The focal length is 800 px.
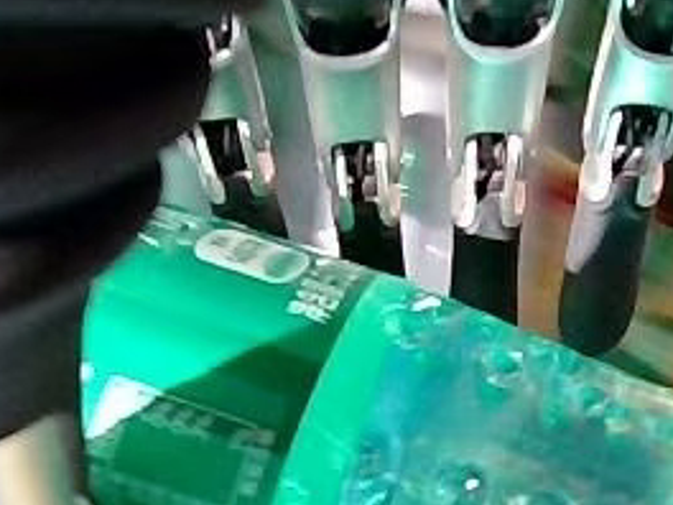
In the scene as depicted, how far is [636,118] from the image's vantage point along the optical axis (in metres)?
0.14

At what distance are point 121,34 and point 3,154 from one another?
1.2cm

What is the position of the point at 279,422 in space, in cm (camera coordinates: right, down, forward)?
(-0.8, 2.4, 11.2)

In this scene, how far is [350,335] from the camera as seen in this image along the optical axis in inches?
4.60

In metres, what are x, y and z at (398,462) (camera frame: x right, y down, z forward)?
(0.009, 0.030, 0.110)

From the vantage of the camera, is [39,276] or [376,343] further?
[376,343]

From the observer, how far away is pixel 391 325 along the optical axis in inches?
4.62

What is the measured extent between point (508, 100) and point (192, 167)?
6.3cm

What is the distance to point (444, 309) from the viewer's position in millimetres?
119

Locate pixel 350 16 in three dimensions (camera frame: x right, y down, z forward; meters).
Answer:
(0.002, -0.037, 0.139)

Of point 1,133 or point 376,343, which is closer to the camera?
point 1,133

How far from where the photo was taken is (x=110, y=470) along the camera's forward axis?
4.43 inches

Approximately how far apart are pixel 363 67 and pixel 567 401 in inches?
2.82

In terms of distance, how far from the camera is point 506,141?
162 millimetres

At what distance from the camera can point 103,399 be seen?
11.6cm

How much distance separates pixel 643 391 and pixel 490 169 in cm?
6.3

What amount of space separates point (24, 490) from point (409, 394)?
5.4 centimetres

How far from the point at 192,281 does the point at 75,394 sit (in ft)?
0.14

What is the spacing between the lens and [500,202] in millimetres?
171

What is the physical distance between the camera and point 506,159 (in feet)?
0.54
